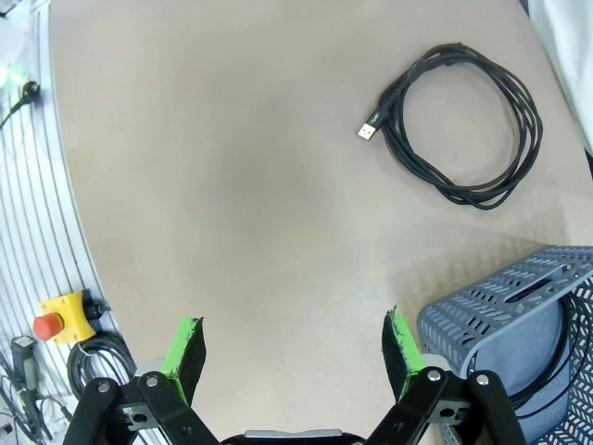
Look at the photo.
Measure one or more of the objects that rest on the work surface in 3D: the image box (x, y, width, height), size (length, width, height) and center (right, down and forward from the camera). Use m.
coiled black USB cable: [359, 44, 184, 166], [0.169, 0.159, 0.030], [0.169, -0.100, 0.291] m

